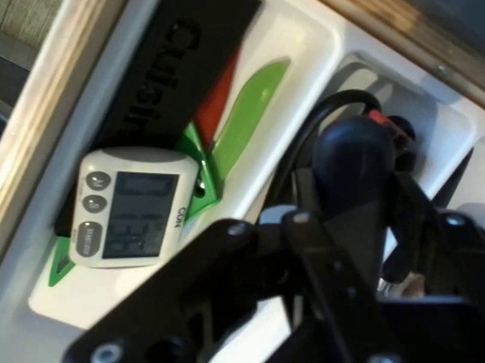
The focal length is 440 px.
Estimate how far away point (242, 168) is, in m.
0.256
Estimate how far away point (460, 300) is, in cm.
9.3
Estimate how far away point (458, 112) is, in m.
0.241
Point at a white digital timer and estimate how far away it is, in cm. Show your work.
Position in the image: (136, 180)
Edges: (75, 201), (185, 215)
Apparent span = √((185 - 75)² + (215 - 201)²) = 111 px
Physical span ≈ 6.2 cm
Distance = focal length · physical span / apparent span = 440 · 6.2 / 111 = 24.6 cm
